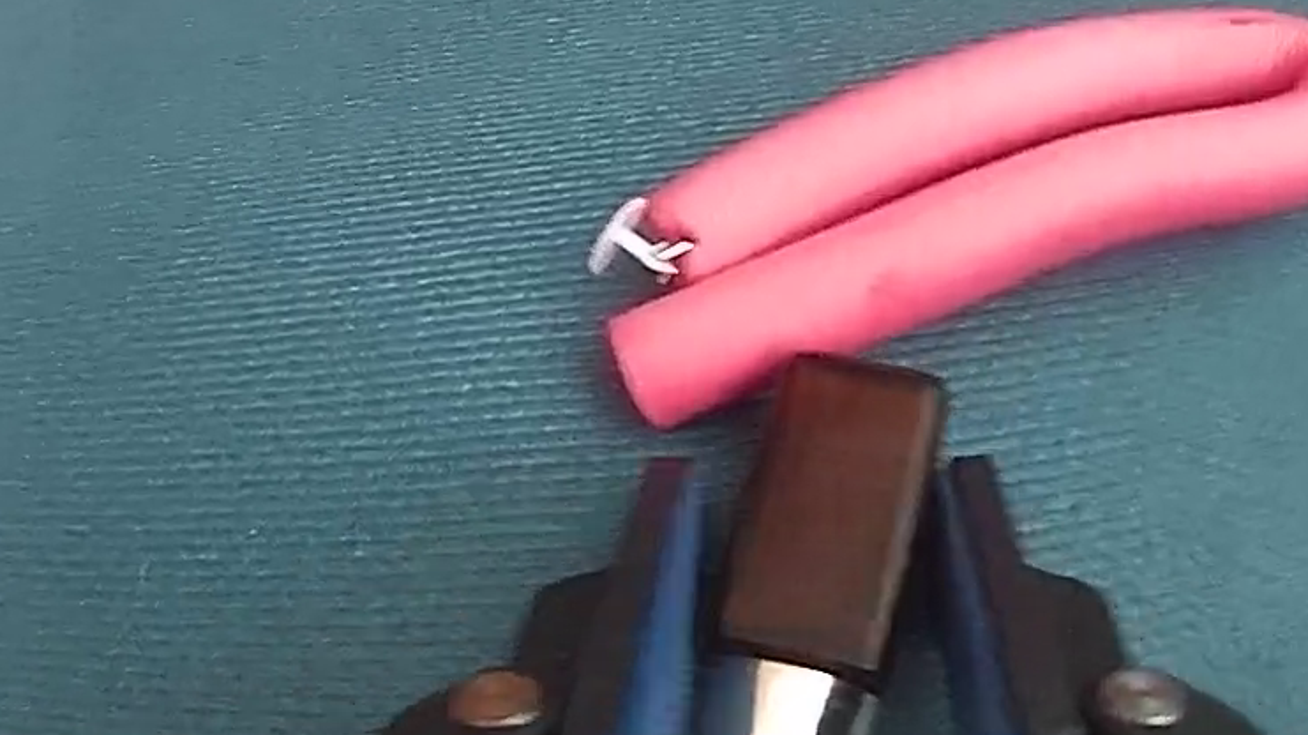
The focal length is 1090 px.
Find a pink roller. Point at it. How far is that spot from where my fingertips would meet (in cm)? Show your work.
Where the fingertips would meet: pixel (812, 498), depth ≈ 13.1 cm
Pink roller: pixel (977, 168), depth ≈ 13.8 cm
Ahead = object depth - fingertip depth = 13.8 - 13.1 = 0.7 cm
Right of the fingertips ≈ 2.1 cm
Down from the fingertips ≈ -4.1 cm
Straight-line distance = sqrt(ahead^2 + right^2 + down^2) = sqrt(0.7^2 + 2.1^2 + (-4.1)^2) = 4.7 cm
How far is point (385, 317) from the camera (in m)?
0.150
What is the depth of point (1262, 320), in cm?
14.8
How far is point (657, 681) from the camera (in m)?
0.086
